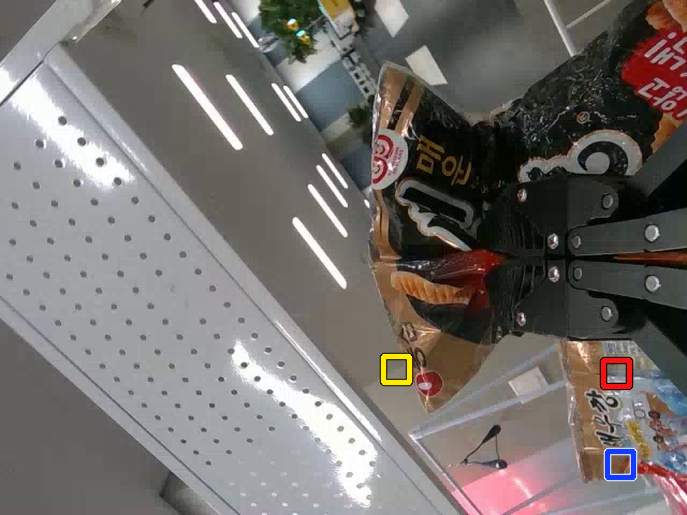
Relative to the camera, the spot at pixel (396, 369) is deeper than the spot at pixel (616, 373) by 48.3 inches.
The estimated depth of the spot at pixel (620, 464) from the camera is 12.4 inches.
